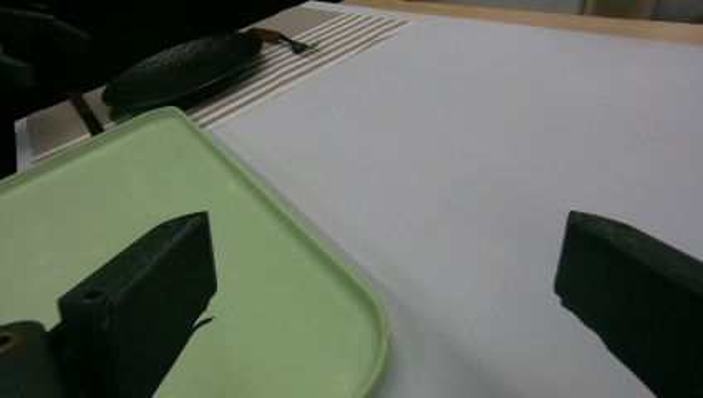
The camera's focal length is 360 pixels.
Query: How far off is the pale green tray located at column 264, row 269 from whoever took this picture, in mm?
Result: 201 mm or so.
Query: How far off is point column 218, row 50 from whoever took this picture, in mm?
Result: 490 mm or so.
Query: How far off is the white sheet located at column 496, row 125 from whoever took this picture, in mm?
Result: 267 mm or so.
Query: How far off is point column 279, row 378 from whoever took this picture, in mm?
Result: 154 mm or so.
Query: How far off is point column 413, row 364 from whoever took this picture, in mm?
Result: 152 mm or so.
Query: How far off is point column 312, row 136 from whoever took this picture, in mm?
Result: 304 mm or so.
